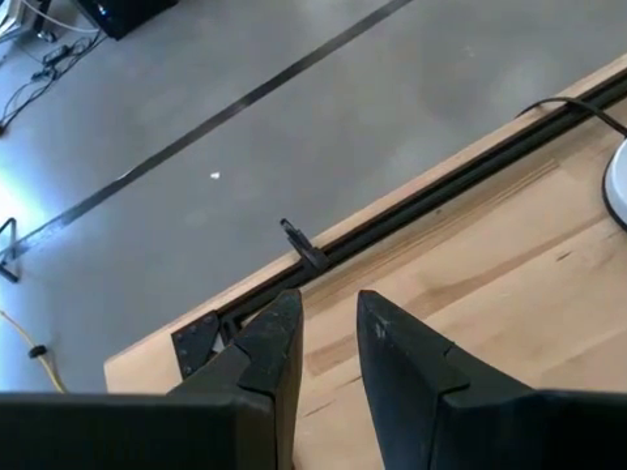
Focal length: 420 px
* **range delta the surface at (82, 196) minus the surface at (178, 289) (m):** 0.43
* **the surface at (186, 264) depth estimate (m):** 1.65
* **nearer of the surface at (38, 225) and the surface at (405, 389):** surface at (405, 389)
